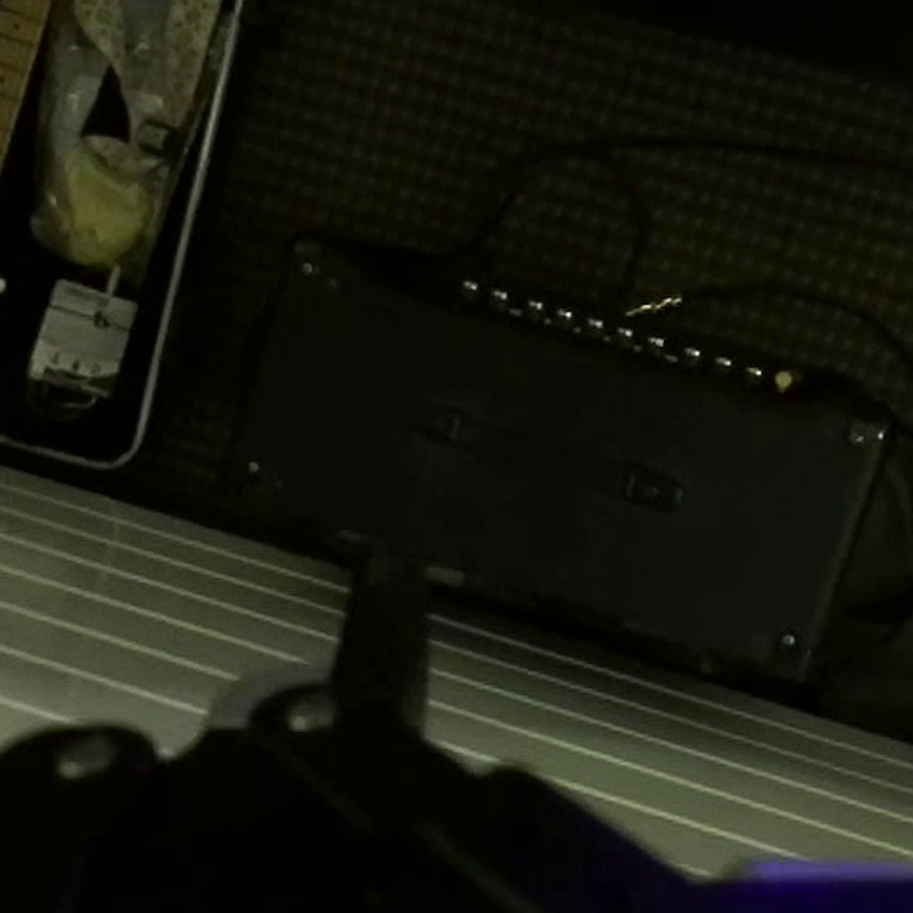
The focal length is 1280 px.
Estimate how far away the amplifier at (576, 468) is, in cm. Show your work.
Real span ~ 47.2 cm
Edges: (258, 376), (851, 548)
Apparent span = sqrt((851 - 258)**2 + (548 - 376)**2) = 617 px
Depth = focal length * real span / apparent span = 1280 * 47.2 / 617 = 97.9 cm
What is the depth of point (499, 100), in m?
1.272
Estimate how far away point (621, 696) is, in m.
1.089
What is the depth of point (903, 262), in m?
1.246
